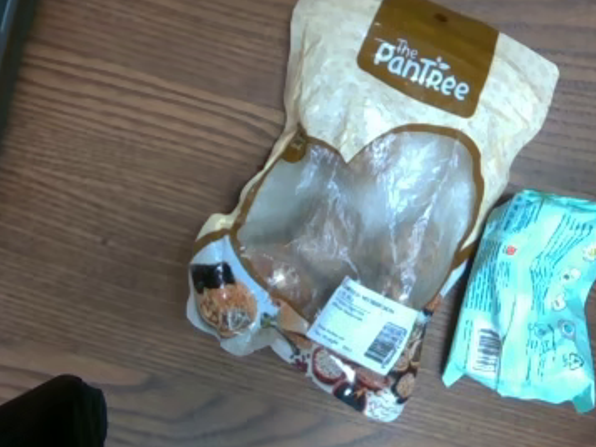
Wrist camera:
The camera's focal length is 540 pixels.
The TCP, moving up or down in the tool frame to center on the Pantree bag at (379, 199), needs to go 4.3 cm down.
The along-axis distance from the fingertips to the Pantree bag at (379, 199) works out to 18.5 cm.
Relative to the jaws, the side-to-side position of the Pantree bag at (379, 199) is 1.3 cm right.
